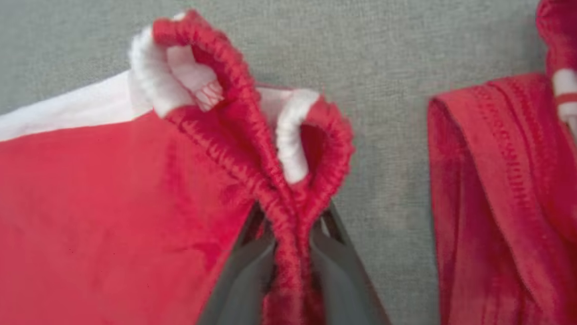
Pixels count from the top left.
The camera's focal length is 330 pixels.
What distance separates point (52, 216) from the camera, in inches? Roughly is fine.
Approximately 7in.
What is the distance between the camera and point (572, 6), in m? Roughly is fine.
Approximately 0.11m.
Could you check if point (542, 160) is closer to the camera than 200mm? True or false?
True.
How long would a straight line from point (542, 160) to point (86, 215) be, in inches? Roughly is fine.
Approximately 8in.
